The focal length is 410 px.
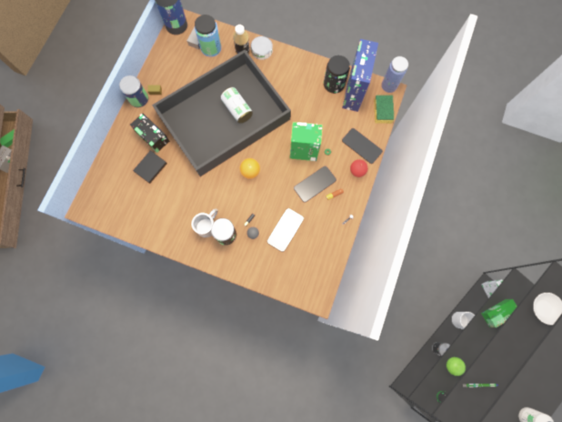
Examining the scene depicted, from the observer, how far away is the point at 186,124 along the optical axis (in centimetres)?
154.2

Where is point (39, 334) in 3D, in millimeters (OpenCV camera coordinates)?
(-1303, 664, 2242)

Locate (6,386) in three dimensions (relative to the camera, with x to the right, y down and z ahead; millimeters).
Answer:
(-1264, 806, 1918)

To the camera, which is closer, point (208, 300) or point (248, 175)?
point (248, 175)

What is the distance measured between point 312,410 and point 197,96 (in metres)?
1.663

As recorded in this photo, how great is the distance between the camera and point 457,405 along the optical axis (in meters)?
1.598

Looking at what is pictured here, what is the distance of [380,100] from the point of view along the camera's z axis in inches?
60.40

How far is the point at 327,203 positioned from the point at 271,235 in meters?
0.233

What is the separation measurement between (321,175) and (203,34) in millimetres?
661

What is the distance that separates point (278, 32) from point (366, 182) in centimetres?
162.0

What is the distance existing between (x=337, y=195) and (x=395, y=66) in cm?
48.9

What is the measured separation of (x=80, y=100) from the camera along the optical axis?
8.394 feet

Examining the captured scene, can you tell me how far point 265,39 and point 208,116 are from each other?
0.377 m

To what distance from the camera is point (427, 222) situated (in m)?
2.399

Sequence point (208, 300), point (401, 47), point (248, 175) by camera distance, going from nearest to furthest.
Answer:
point (248, 175), point (208, 300), point (401, 47)

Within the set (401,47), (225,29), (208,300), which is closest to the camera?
(225,29)

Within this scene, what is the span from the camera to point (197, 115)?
61.05 inches

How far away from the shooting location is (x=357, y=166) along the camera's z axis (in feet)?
4.760

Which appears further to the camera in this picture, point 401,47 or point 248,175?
point 401,47

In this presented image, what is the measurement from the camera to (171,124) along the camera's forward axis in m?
1.541

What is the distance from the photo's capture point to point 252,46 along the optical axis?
1.583 metres

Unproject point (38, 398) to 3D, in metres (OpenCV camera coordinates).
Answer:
(-1.263, 0.978, 2.169)

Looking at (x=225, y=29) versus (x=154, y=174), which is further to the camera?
(x=225, y=29)
